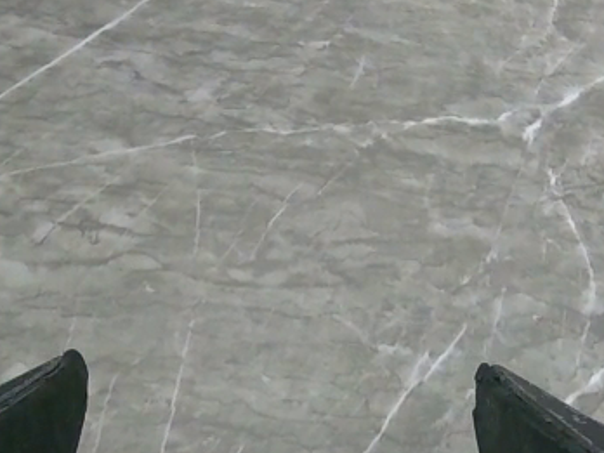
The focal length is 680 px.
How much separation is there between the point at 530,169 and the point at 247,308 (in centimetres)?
16.3

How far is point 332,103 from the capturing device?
349mm

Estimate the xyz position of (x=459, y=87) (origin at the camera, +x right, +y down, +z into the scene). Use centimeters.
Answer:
(8.4, -7.3, 37.1)

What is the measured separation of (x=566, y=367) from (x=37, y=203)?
0.741ft

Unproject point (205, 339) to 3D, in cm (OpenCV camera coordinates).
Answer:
(-3.6, 4.3, 25.3)

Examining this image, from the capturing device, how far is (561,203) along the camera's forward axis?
0.324 metres

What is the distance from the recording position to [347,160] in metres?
0.325

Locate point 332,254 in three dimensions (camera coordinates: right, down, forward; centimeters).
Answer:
(1.3, 1.2, 28.7)

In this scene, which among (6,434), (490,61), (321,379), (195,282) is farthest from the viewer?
(490,61)

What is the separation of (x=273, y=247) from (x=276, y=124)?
0.076 meters

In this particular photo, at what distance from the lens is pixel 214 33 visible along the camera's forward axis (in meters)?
0.373

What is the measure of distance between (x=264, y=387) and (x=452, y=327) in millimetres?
81

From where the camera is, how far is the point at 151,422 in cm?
23.0

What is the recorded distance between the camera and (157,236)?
0.924ft

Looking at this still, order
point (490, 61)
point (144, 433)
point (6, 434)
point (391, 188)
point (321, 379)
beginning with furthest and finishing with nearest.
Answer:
1. point (490, 61)
2. point (391, 188)
3. point (321, 379)
4. point (144, 433)
5. point (6, 434)

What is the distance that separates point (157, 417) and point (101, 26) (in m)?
0.223

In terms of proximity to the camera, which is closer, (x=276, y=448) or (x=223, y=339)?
(x=276, y=448)

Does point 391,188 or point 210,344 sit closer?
point 210,344

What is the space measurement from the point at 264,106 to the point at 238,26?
0.065 metres

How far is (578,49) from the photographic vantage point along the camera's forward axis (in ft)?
1.344

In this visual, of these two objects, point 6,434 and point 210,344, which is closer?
point 6,434

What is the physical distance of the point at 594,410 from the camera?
10.00 inches

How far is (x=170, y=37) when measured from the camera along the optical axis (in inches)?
14.42
